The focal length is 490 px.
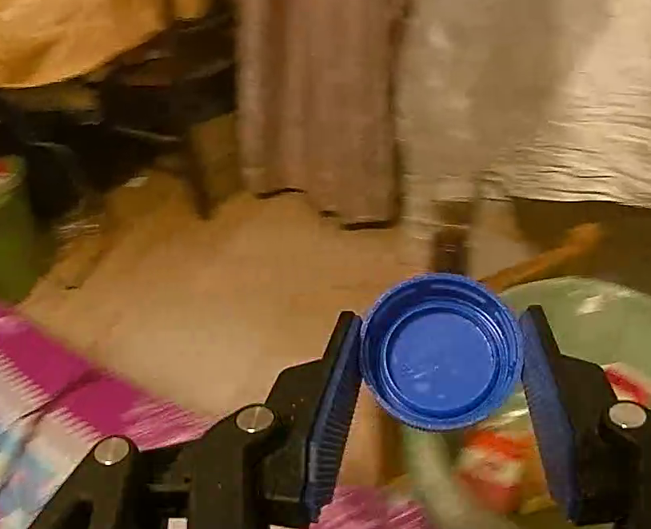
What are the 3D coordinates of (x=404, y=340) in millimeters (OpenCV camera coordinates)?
(20, 20, 125)

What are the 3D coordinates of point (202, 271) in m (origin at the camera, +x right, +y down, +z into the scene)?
(-0.322, 0.022, 1.257)

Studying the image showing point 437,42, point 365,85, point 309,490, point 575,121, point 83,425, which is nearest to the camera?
point 309,490

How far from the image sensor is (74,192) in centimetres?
133.8

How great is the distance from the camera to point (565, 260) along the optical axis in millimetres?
435

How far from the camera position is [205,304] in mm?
1174

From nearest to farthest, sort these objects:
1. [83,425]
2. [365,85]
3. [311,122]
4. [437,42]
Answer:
[83,425]
[437,42]
[365,85]
[311,122]

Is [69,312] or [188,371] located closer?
[188,371]

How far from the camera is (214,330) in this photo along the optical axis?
1111mm

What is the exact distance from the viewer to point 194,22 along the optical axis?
1.13 m

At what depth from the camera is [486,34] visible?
70.6 centimetres

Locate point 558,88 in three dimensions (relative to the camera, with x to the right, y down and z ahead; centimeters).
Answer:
(24.9, -19.2, 46.5)

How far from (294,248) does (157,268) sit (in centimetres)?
38.0

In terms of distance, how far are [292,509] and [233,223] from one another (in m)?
1.36

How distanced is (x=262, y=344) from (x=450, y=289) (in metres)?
0.98

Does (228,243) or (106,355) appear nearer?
(106,355)

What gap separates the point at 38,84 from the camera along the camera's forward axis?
1049 millimetres

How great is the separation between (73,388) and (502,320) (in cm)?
39.1

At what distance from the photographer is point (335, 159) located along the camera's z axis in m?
1.24

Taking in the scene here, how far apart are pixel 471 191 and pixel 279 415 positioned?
2.910 feet

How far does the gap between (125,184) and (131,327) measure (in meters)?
0.64

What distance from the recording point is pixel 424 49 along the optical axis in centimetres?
85.0

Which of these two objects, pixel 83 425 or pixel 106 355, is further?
pixel 106 355
